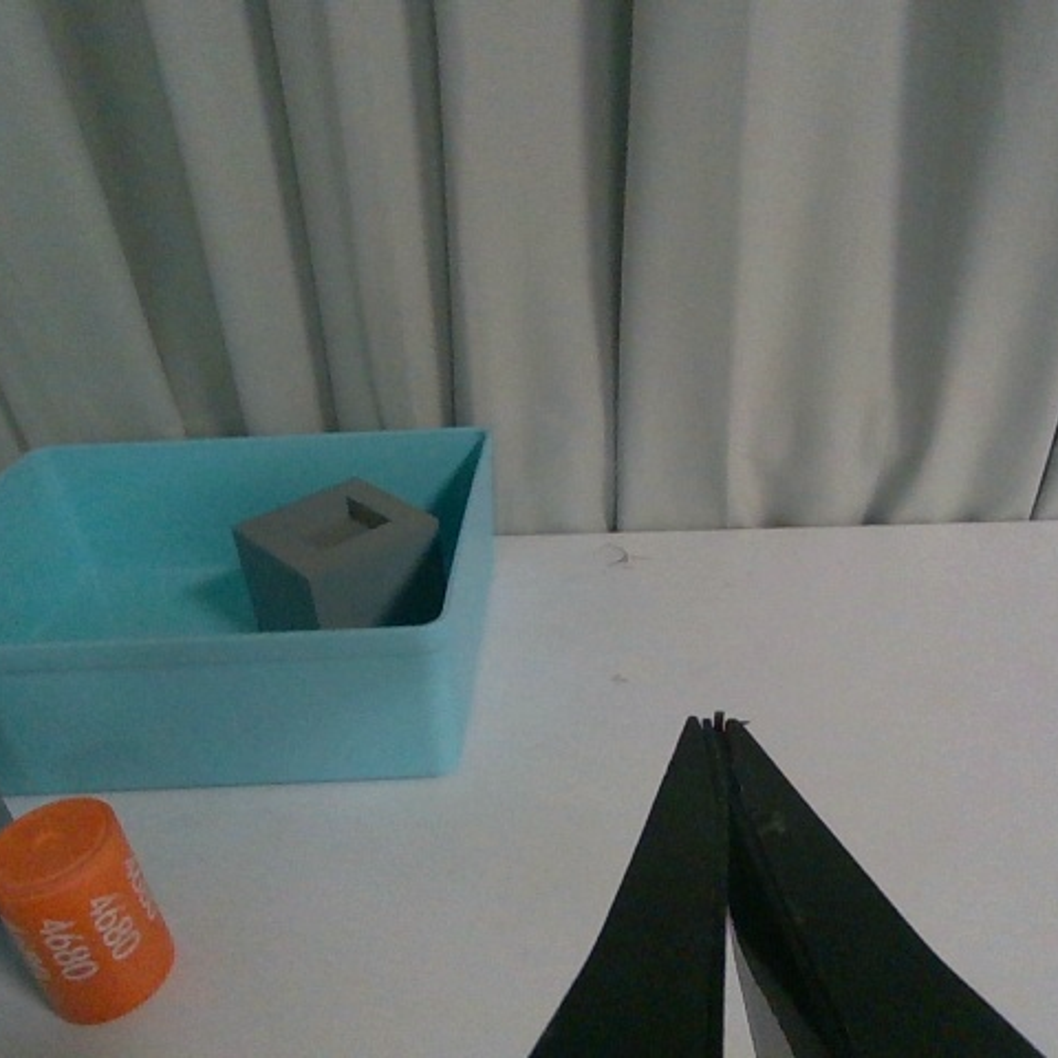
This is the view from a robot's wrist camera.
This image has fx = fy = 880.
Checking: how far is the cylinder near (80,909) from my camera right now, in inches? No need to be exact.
13 inches
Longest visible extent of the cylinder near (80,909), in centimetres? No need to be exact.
9 centimetres
